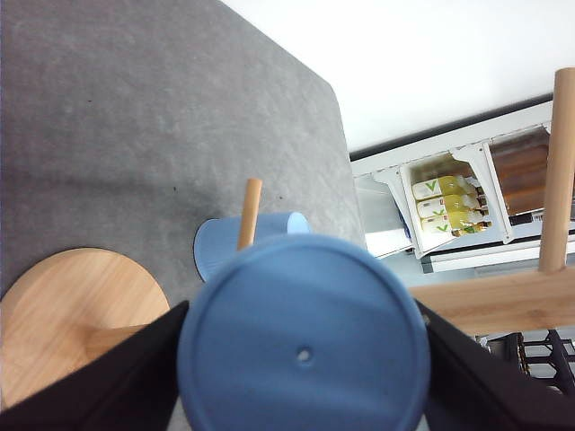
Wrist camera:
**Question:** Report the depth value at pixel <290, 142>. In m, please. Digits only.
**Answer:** 0.708

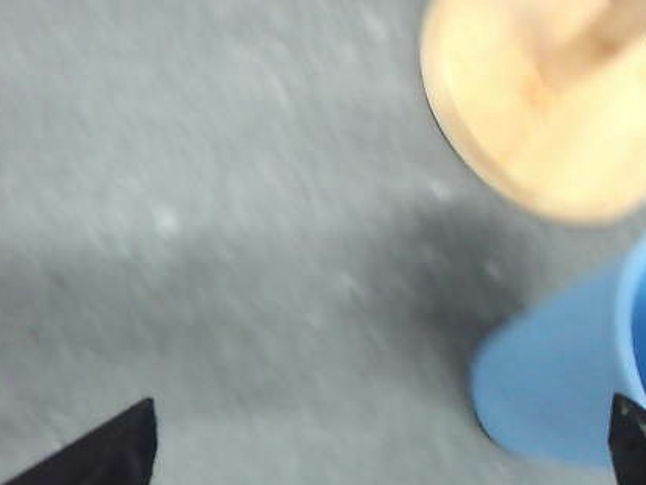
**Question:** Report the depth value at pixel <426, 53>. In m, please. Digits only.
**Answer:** 0.346

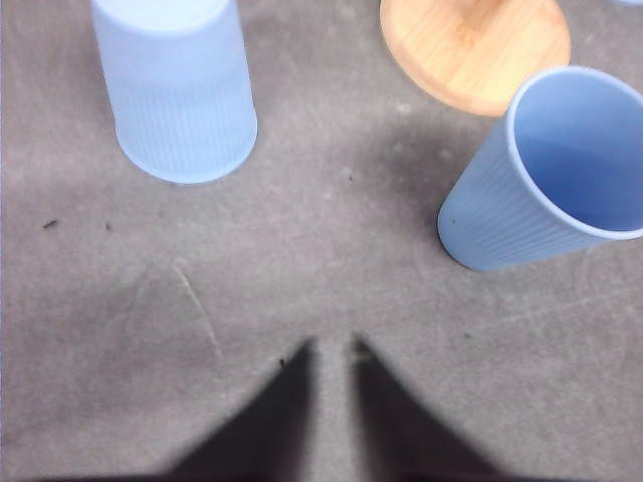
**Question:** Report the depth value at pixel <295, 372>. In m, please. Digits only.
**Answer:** 0.101

